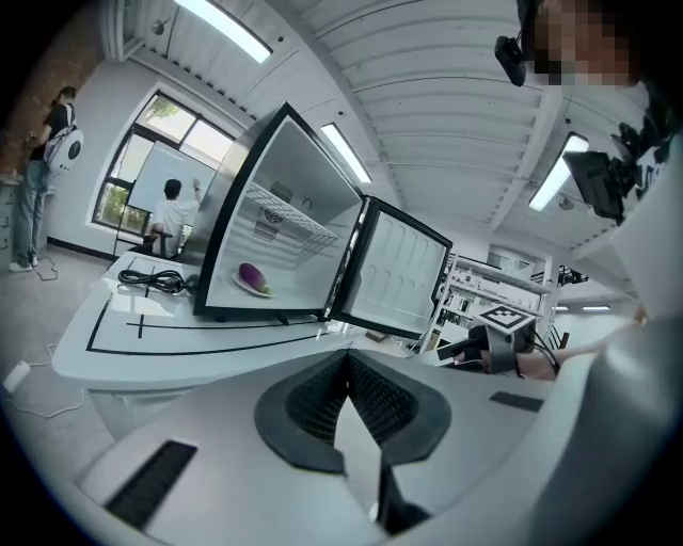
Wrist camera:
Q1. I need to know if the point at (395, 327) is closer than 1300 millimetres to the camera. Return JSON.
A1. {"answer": true}

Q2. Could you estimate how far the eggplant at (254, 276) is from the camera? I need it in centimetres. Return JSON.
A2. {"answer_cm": 42.4}

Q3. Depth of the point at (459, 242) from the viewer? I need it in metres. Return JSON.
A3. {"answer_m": 3.176}

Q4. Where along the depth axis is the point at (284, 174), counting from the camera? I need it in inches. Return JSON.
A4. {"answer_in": 18.3}

